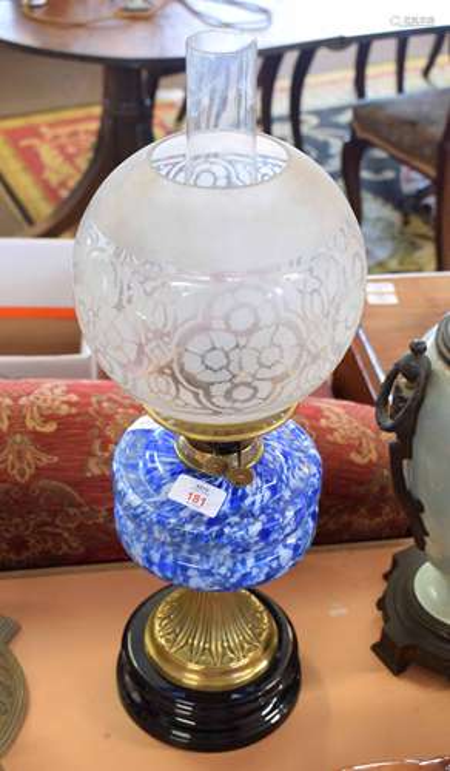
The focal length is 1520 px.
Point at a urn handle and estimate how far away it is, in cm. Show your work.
Location: (404, 424)
Edge pixels: (410, 344), (419, 548)
Size in the image = sqrt((419 - 410)^2 + (548 - 344)^2) = 204 px
Physical size ≈ 16.5 cm
Depth = focal length * physical size / size in the image = 1520 * 16.5 / 204 = 122.9 cm
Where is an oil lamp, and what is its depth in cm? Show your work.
Location: (216, 395)
Edge pixels: (210, 747), (222, 31)
Size in the image = sqrt((222 - 210)^2 + (747 - 31)^2) = 716 px
Physical size ≈ 49.6 cm
Depth = focal length * physical size / size in the image = 1520 * 49.6 / 716 = 105.3 cm
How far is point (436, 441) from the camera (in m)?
1.202
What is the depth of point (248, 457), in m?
1.186
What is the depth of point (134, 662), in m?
1.299
